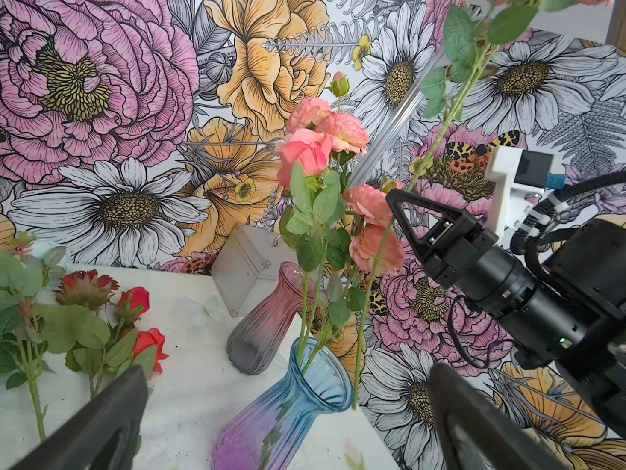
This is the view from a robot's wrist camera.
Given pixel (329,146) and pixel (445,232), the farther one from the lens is pixel (329,146).
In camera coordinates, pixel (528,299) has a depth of 11.4 inches.
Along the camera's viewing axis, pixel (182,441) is 16.7 inches out.
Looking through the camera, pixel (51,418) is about 13.5 inches away.
